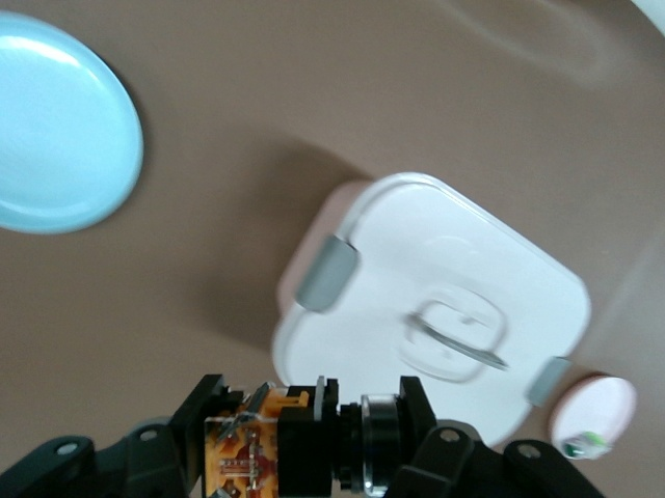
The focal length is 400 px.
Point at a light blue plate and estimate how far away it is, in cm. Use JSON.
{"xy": [70, 127], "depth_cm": 37.8}
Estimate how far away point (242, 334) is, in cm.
50.6
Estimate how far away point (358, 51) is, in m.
0.443
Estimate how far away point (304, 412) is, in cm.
13.3
